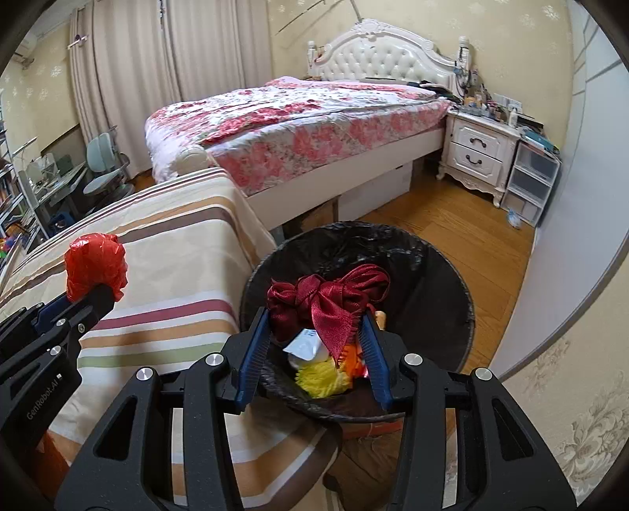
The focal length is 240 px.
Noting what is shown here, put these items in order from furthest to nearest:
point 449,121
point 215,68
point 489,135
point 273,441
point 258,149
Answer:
point 215,68
point 449,121
point 489,135
point 258,149
point 273,441

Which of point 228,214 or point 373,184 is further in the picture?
point 373,184

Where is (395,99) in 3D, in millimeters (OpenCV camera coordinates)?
(429, -829, 1056)

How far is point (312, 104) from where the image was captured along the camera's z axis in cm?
82.5

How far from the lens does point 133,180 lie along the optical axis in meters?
2.14

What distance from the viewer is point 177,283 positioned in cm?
19.8

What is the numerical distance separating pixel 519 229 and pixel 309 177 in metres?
1.37

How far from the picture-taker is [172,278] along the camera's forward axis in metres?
0.20

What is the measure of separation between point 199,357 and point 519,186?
6.033ft

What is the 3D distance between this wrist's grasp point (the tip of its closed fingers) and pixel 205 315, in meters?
0.10

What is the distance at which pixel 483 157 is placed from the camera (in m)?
1.22

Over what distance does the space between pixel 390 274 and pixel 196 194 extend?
314mm

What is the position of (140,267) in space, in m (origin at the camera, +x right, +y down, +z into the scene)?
(-0.194, 0.015, 0.216)

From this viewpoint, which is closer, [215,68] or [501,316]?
[501,316]

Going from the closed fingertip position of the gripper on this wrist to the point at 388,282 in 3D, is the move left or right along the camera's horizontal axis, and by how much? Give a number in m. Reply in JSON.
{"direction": "right", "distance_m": 0.036}

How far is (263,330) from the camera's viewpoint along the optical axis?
0.328 feet

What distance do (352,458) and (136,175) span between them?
10.445 ft

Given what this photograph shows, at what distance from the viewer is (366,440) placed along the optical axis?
53.7 cm

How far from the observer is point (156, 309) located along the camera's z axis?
177mm

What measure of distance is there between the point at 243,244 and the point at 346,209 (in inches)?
35.37

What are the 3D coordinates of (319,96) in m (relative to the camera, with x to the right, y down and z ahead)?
(0.021, -0.785, 1.023)

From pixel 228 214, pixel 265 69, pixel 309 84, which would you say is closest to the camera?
pixel 228 214

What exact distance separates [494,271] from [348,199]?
2.693ft

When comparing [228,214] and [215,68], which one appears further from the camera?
[215,68]

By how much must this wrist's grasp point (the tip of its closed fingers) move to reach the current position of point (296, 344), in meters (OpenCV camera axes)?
(-0.025, 0.076, 0.156)

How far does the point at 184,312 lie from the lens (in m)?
0.17

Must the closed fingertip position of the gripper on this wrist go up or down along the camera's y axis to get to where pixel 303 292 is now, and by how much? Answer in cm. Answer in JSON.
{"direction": "up", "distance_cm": 1.9}
